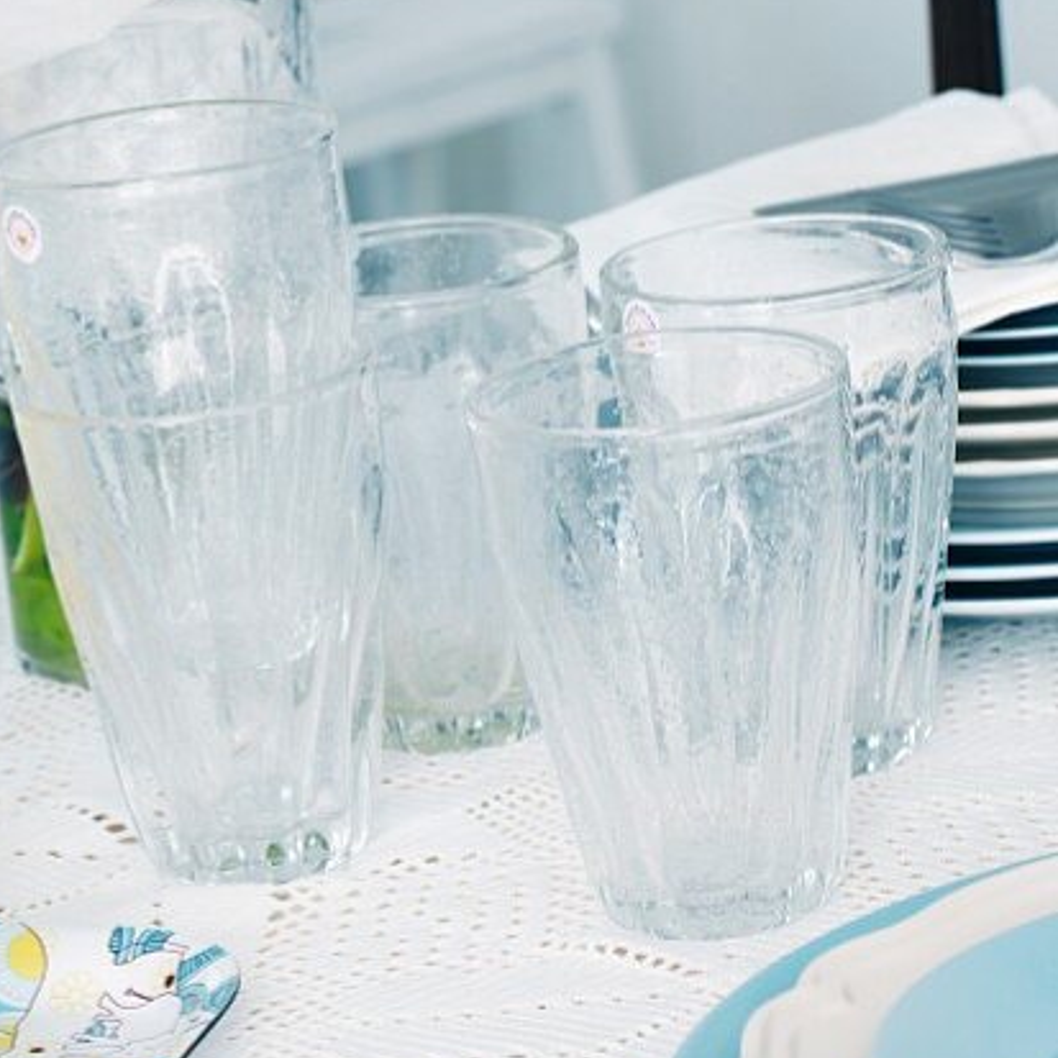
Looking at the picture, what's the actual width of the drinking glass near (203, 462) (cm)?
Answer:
9cm
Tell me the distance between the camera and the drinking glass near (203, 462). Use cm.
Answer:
137cm
